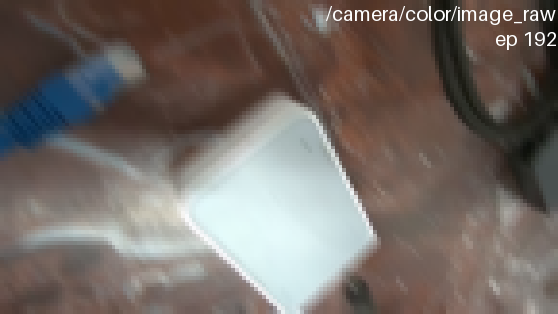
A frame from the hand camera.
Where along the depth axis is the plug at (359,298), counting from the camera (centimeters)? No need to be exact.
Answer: 24
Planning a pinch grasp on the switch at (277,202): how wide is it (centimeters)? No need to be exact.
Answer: 7
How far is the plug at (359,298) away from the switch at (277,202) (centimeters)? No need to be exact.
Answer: 14
